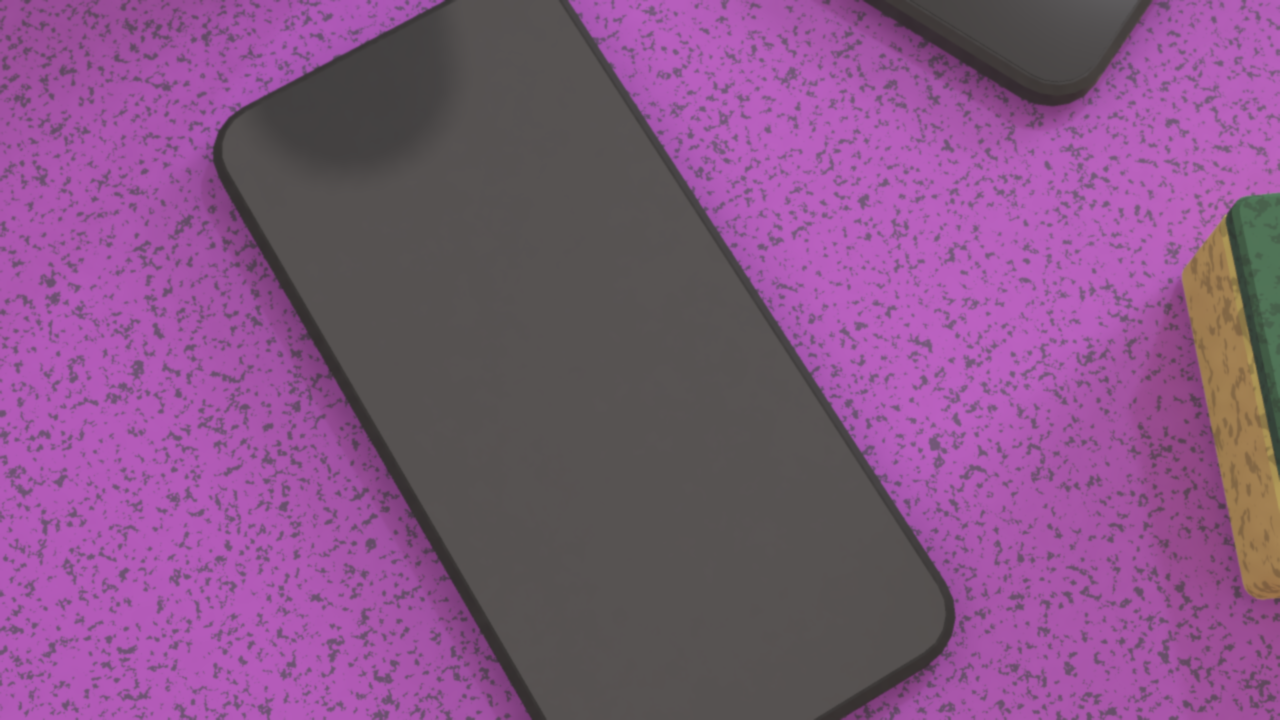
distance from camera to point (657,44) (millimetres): 396
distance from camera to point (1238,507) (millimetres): 362
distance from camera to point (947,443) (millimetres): 373
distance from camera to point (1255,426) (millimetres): 349
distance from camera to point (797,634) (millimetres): 354
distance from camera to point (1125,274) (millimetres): 383
